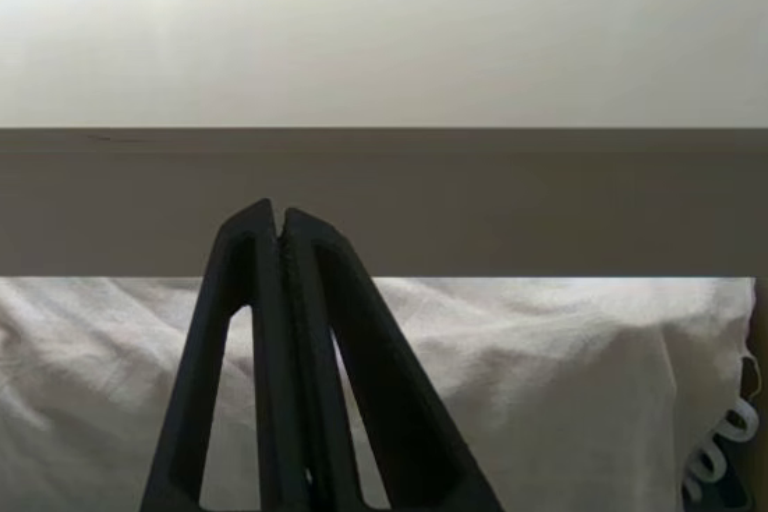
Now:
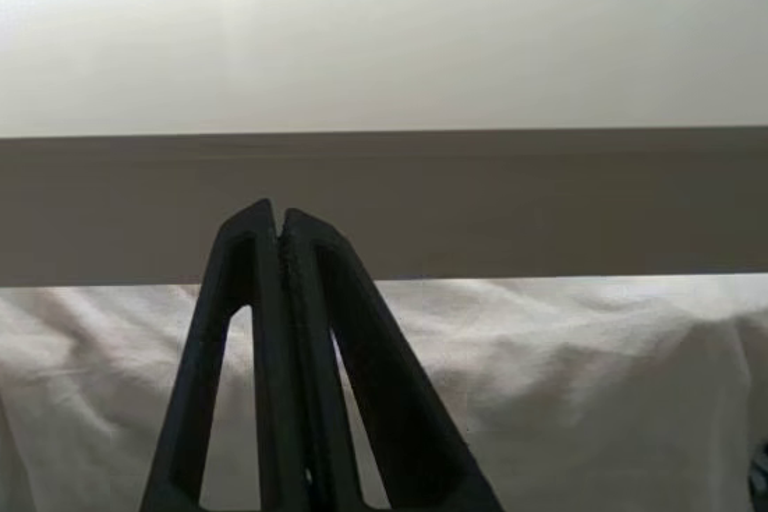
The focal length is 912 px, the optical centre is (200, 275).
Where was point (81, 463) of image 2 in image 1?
[12, 454]
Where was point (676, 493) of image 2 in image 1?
[602, 498]
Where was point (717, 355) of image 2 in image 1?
[642, 361]
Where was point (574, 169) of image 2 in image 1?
[443, 170]
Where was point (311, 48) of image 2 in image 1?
[196, 45]
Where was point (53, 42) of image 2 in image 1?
out of view
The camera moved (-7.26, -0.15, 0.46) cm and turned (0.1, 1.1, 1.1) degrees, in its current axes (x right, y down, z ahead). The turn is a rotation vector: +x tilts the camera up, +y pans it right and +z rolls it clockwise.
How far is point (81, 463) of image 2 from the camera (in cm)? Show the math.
In image 1: (12, 454)
Lens distortion: small
With the camera's turn undone = (12, 454) rotated by (-0.1, -1.1, -1.1) degrees = (-3, 460)
Disparity in x = -3 - 81 = -84 px
Pixels from centre = -3 - 200 = -203 px
Depth = (focal length * move right - pixels from centre * move ahead) / disparity = (912 * (-7.26) - (-203) * 0.46) / (-84) = (-6621.12 - (-93.38)) / (-84) = -6527.74 / (-84) = 77.7 cm
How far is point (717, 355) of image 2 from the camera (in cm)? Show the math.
In image 1: (642, 361)
Lens distortion: small
With the camera's turn undone = (642, 361) rotated by (-0.1, -1.1, -1.1) degrees = (622, 354)
Disparity in x = 622 - 717 = -95 px
Pixels from centre = 622 - 200 = 422 px
Depth = (focal length * move right - pixels from centre * move ahead) / disparity = (912 * (-7.26) - 422 * 0.46) / (-95) = (-6621.12 - 194.12) / (-95) = -6815.24 / (-95) = 71.7 cm
